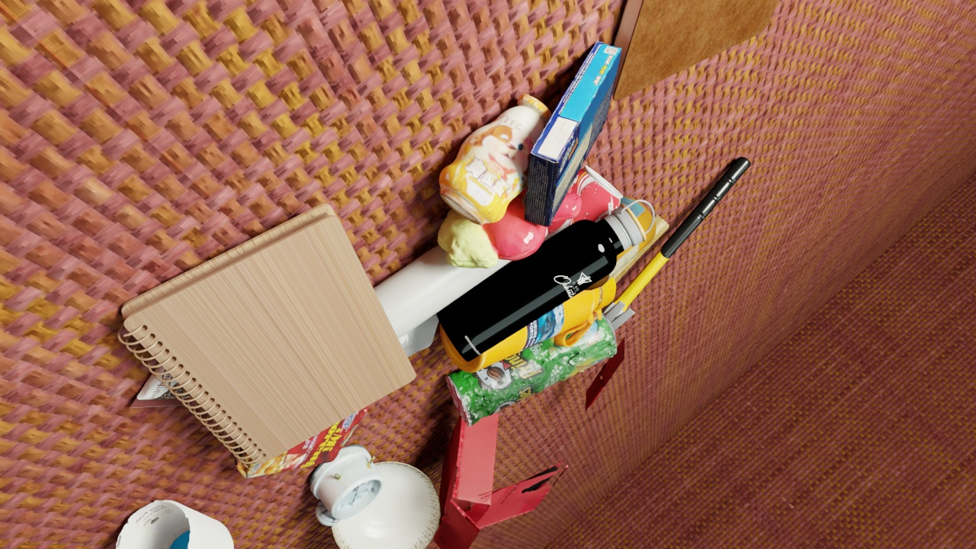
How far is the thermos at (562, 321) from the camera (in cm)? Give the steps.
Opposite edges: (441, 342), (615, 296)
Actual size across the line of sight ≈ 21.4 cm
Size in pixels = √((615 - 441)² + (342 - 296)²) = 180 px
Focal length ≈ 700 px
Distance from the camera = focal length × actual size / size in pixels = 700 × 21.4 / 180 = 83.2 cm
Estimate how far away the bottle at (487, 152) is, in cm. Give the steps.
Opposite edges: (540, 101), (457, 213)
Actual size across the line of sight ≈ 11.5 cm
Size in pixels = √((540 - 457)² + (213 - 101)²) = 139 px
Distance from the camera = focal length × actual size / size in pixels = 700 × 11.5 / 139 = 57.9 cm
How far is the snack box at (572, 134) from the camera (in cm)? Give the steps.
Opposite edges: (619, 47), (526, 219)
Actual size across the line of sight ≈ 16.5 cm
Size in pixels = √((619 - 526)² + (219 - 47)²) = 196 px
Distance from the camera = focal length × actual size / size in pixels = 700 × 16.5 / 196 = 58.9 cm
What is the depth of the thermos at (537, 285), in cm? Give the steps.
Opposite edges: (447, 350), (653, 212)
Actual size across the line of sight ≈ 24.2 cm
Size in pixels = √((653 - 447)² + (350 - 212)²) = 248 px
Distance from the camera = focal length × actual size / size in pixels = 700 × 24.2 / 248 = 68.3 cm
